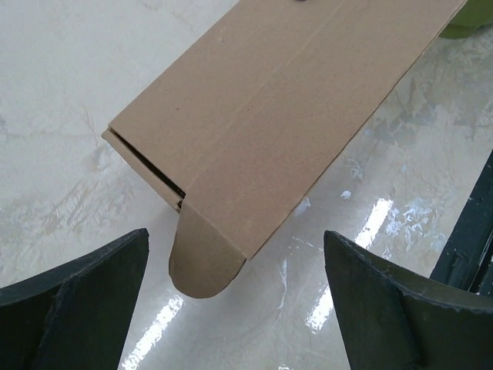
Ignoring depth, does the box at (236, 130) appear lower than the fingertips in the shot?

No.

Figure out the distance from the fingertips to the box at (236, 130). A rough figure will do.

Estimated at 5 cm.

